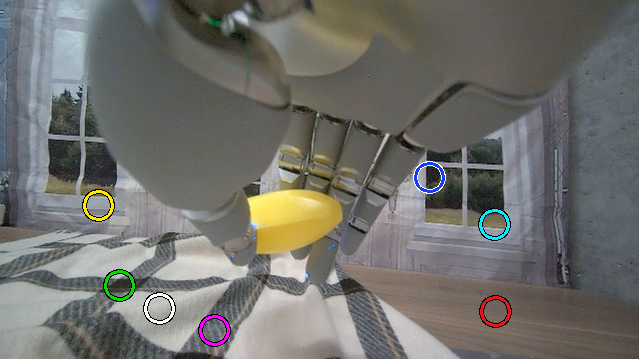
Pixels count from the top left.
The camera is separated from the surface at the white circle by 22.6 cm.
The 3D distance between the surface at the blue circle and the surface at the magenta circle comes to 48.4 cm.
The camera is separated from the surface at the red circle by 32.0 cm.
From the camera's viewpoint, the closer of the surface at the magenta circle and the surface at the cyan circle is the surface at the magenta circle.
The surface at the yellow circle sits 52.8 cm from the camera.
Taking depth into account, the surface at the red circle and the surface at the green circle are 51.2 cm apart.
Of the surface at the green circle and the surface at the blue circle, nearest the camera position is the surface at the green circle.
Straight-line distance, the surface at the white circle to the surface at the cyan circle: 61.3 cm.
